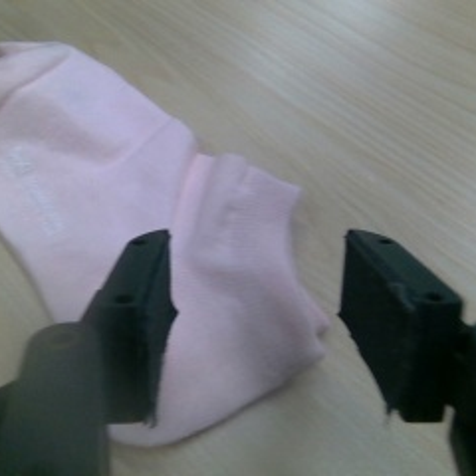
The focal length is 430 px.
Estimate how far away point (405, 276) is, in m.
0.077
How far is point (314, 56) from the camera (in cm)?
22.7
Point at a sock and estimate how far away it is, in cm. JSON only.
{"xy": [84, 173], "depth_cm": 16.8}
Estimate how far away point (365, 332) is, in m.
0.086
